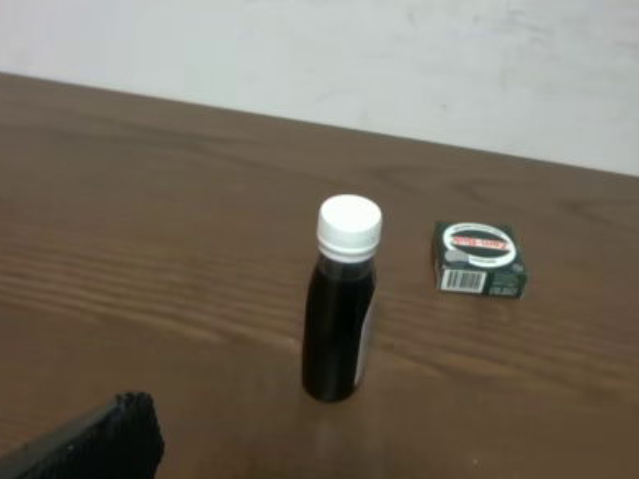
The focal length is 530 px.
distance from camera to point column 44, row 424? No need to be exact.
11 in.
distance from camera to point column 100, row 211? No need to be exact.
17 in.
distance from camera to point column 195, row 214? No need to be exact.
18 in.
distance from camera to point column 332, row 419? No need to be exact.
11 in.
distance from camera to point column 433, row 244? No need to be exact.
16 in.
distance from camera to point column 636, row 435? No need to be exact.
11 in.
